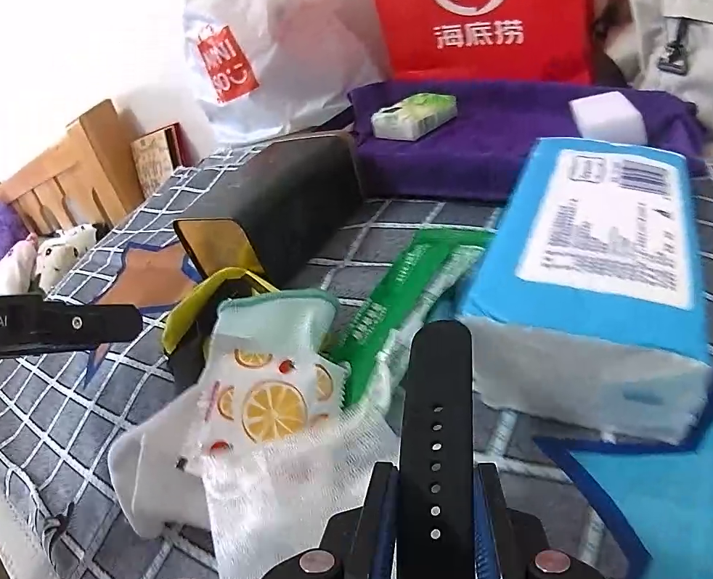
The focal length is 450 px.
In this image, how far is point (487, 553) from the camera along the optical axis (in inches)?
2.94

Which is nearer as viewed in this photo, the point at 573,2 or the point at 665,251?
the point at 665,251

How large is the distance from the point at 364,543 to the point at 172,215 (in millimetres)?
475

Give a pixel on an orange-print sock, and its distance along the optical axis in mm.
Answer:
[266, 392], 187 mm

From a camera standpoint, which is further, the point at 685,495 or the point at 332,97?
the point at 332,97

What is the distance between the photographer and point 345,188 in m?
0.32

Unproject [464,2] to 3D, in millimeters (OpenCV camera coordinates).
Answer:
(95, -308, 393)

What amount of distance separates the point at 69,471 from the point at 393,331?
22.3 cm

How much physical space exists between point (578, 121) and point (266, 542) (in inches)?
14.73

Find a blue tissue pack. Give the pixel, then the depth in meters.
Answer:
[600, 261], 0.146 meters

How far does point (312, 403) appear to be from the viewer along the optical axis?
0.18m

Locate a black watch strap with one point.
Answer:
(437, 450)

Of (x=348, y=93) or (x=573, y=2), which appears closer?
(x=573, y=2)

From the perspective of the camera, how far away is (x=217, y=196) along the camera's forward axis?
0.951 ft

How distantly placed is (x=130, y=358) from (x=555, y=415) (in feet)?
0.89

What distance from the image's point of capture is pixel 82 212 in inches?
45.43

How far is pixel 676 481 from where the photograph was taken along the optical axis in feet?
0.40

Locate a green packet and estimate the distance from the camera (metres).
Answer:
[412, 297], 0.213 metres

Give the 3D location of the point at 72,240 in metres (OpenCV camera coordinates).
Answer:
(-0.815, -0.171, 1.087)

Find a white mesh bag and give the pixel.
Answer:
[295, 486]

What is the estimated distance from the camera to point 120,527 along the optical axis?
18.3 centimetres

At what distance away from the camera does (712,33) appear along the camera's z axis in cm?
27.0
